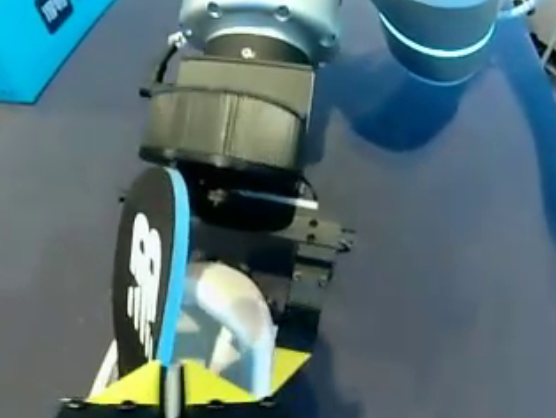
Looking through the camera, the blue insole @ (146, 273) is about 12.4 cm away.
From the viewpoint of this photo, pixel (41, 367) is 22.8 cm away.
Along the optical axis, pixel (115, 96) is offset behind pixel (326, 38) by 16.9 cm.
